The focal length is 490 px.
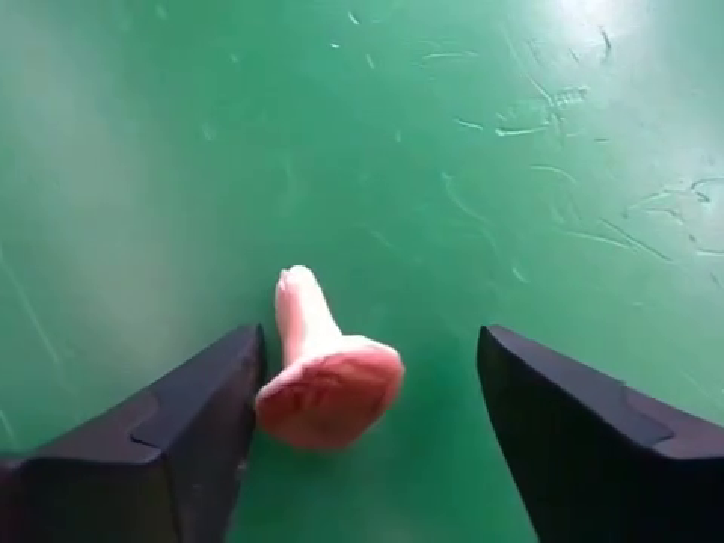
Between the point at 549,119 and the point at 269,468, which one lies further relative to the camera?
the point at 549,119

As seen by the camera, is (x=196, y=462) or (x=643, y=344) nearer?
(x=196, y=462)

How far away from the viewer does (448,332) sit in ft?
0.37

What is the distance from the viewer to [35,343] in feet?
0.31

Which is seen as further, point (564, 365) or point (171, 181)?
point (171, 181)

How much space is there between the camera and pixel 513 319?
0.12 metres

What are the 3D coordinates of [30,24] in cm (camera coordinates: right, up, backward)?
(-7.7, 5.7, -10.8)

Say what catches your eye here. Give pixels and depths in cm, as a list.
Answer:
- mushroom (320,382): 8.2 cm

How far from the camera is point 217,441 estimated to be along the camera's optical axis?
0.247 ft

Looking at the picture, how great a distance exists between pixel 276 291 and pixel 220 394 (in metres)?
0.03

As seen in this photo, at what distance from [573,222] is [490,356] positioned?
0.156ft

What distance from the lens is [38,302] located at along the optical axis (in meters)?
0.10

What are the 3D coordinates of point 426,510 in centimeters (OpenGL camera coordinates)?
(1.3, -5.1, -10.4)

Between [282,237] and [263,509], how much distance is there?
57 mm

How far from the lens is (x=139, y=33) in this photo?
0.373ft

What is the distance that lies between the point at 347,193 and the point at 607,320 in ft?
0.23

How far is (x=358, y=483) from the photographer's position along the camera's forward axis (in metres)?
0.10

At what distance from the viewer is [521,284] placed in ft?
0.40
